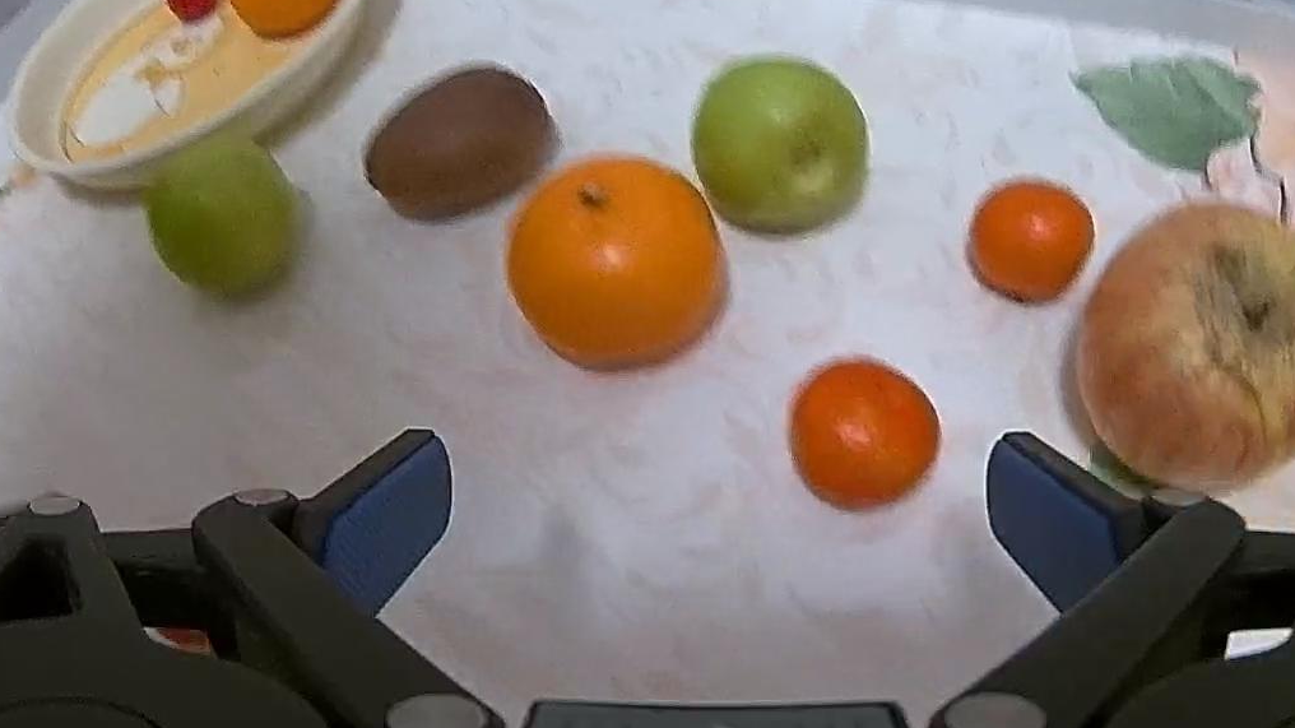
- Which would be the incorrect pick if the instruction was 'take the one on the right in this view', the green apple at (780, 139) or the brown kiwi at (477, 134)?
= the brown kiwi
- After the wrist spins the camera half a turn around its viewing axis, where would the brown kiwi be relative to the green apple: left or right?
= right
